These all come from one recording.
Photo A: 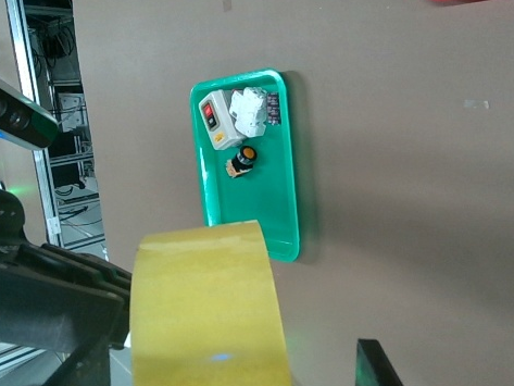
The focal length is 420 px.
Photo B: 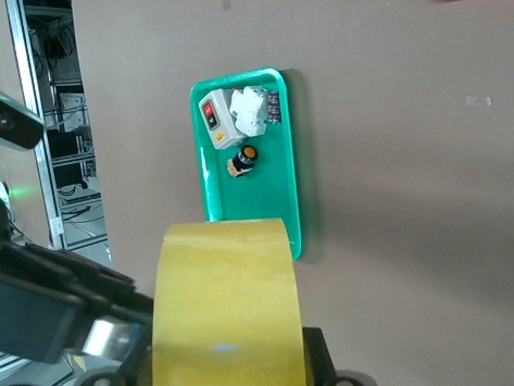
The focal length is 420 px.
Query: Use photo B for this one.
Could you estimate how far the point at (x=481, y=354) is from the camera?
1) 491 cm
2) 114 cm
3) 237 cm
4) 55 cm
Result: 4
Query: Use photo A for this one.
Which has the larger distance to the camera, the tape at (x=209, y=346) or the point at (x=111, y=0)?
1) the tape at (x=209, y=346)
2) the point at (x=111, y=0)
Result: 2
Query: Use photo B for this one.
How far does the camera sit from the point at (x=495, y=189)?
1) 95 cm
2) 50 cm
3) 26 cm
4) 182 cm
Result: 2
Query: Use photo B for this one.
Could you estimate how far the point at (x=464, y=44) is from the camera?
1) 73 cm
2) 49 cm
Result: 2
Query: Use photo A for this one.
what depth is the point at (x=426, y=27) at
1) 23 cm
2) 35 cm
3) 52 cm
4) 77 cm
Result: 3
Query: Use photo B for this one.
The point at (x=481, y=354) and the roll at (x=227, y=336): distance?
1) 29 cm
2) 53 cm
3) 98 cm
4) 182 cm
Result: 2
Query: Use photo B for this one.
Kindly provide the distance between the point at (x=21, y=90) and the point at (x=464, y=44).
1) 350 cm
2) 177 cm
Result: 2
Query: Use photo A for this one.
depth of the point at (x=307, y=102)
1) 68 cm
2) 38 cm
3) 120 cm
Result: 1
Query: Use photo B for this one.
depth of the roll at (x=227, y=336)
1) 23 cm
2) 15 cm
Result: 2
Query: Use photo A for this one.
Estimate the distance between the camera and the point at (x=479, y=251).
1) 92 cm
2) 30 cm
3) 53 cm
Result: 3
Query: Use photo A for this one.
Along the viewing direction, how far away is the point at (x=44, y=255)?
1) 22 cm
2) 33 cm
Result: 1
